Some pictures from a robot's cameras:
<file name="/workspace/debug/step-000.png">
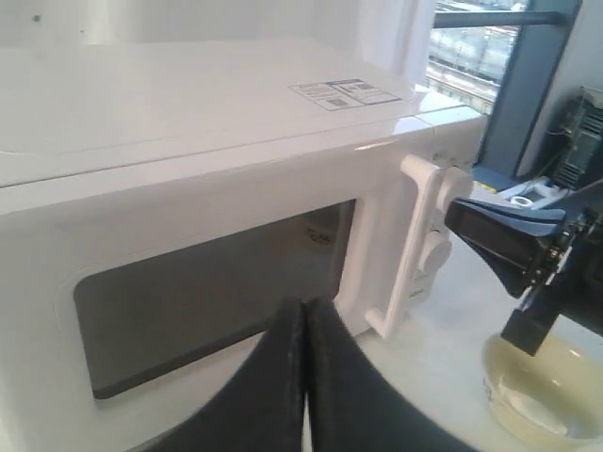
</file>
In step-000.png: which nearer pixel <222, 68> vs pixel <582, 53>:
pixel <222, 68>
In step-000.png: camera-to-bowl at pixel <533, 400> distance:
46 centimeters
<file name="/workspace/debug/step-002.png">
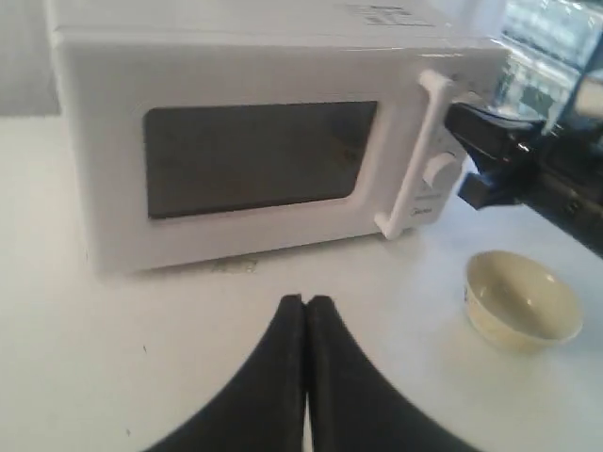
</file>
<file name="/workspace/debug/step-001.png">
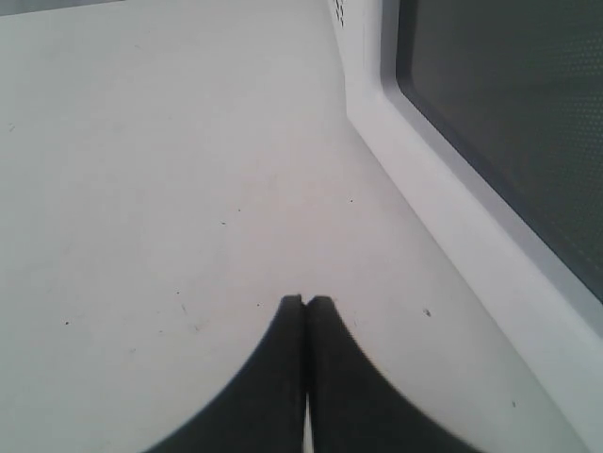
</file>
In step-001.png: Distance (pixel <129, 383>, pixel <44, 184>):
21 centimeters
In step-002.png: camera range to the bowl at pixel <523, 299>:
52 centimeters
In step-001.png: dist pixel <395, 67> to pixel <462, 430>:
22 centimeters
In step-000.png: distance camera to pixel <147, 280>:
29 centimeters
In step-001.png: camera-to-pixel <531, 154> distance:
20 centimeters
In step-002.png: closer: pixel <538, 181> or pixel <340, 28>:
pixel <538, 181>
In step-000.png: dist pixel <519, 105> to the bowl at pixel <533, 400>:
214 centimeters
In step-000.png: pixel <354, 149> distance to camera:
33 centimeters
